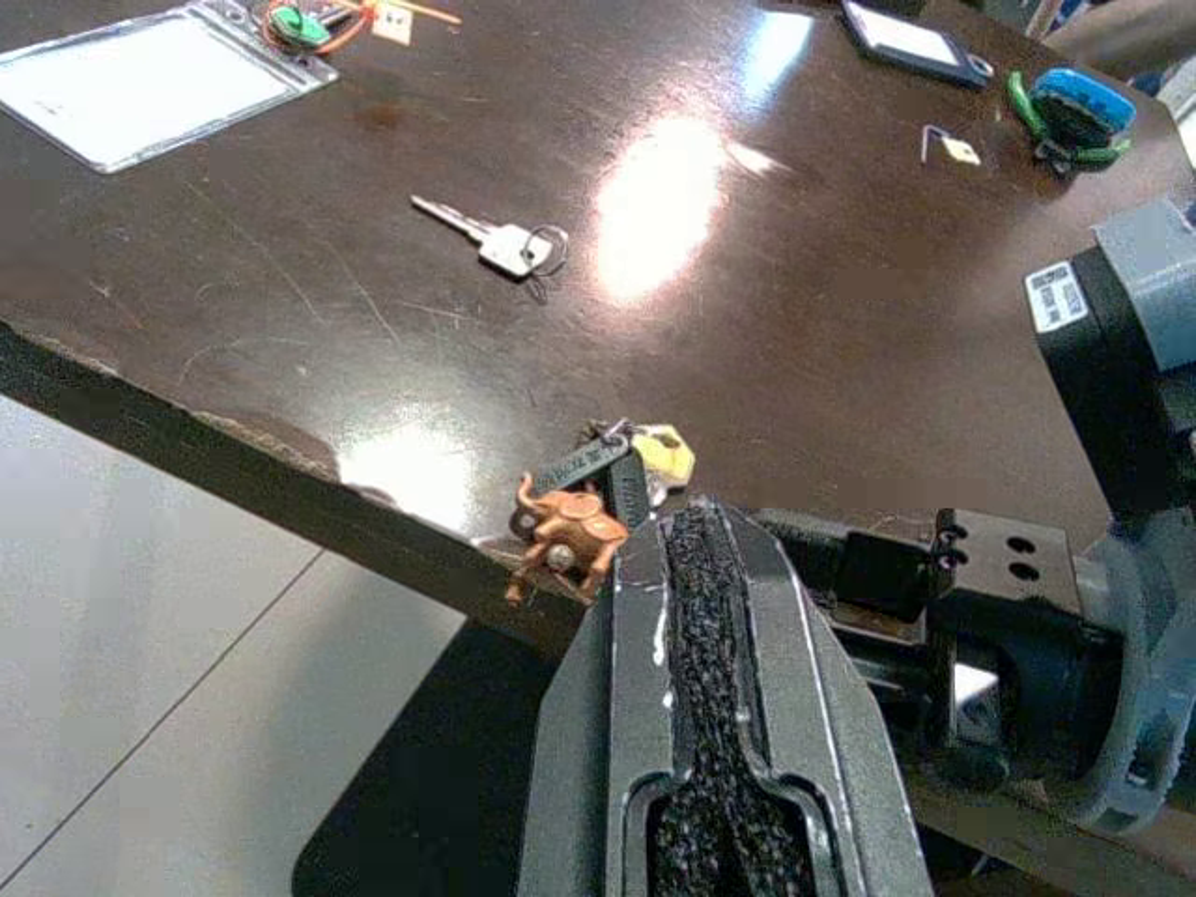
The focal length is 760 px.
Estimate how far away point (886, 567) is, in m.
0.19
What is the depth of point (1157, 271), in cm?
12.3
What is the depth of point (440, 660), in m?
0.87
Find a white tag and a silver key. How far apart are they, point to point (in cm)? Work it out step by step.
White tag: at (1053, 288), depth ≈ 13.9 cm
Silver key: at (509, 247), depth ≈ 27.5 cm
Difference across the image ≈ 12.6 cm
Depth difference = 27.5 - 13.9 = 13.6 cm
Distance = √(difference across the image² + depth difference²) = √(12.6² + 13.6²) = 18.5 cm
